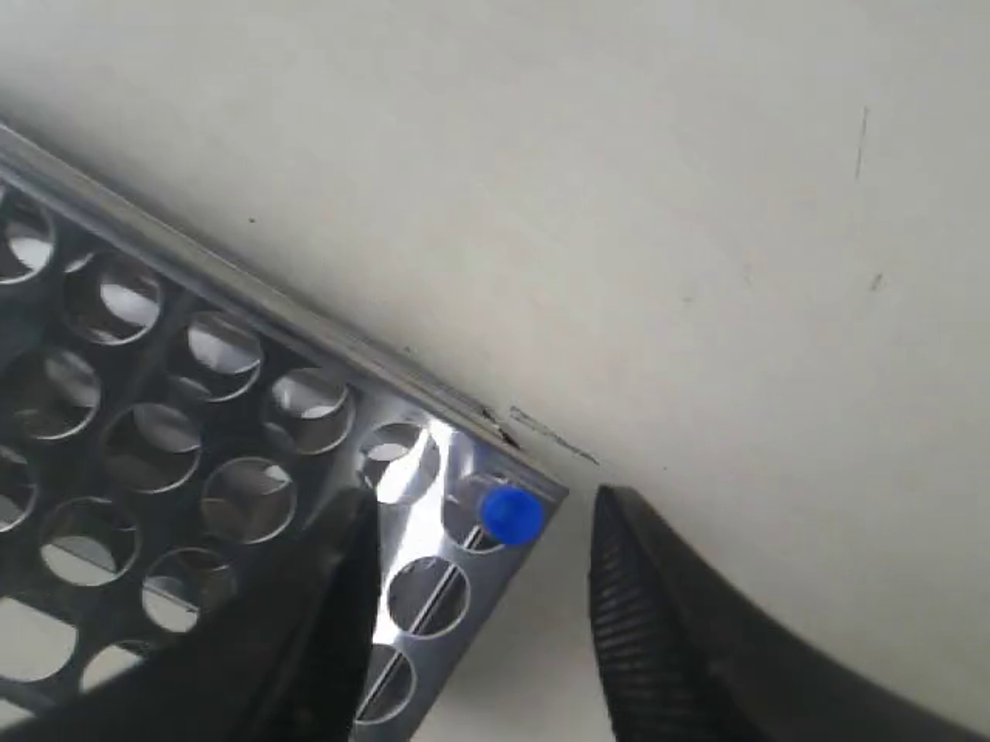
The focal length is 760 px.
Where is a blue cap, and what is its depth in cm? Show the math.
Pixel: (511, 509)
Edges: (482, 506), (542, 526)
Size in the image = √((542 - 482)² + (526 - 506)²) = 63 px
Physical size ≈ 1.4 cm
Depth = focal length · physical size / size in the image = 760 · 1.4 / 63 = 16.9 cm
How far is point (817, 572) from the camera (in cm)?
32.5
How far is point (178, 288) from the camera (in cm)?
17.6
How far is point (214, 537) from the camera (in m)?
0.186
